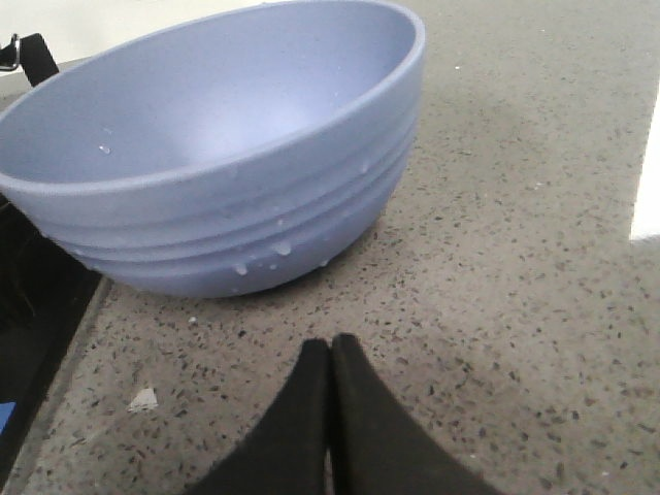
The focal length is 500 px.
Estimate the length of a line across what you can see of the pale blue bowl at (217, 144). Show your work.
Actual size ≈ 11.5 cm
Edges: (12, 202), (417, 113)
Apparent size = √((417 - 12)² + (202 - 113)²) = 415 px
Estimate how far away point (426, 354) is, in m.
0.154
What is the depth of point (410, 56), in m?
0.144
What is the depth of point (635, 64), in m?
0.280
